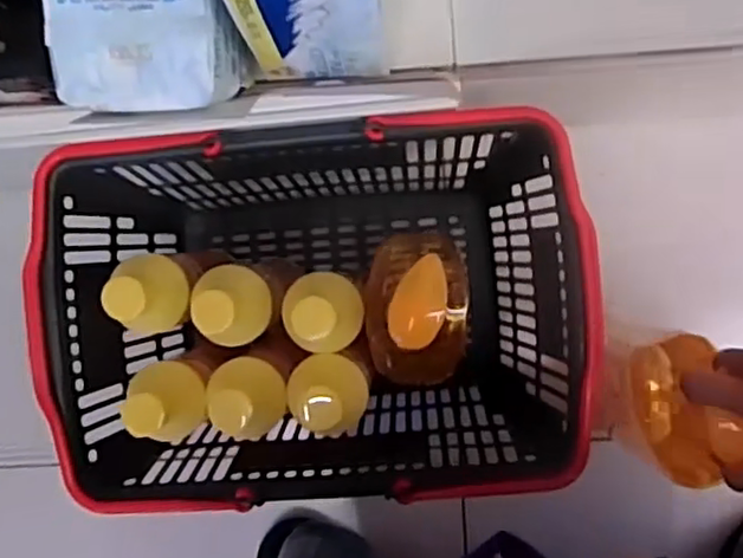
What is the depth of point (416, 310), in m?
0.54
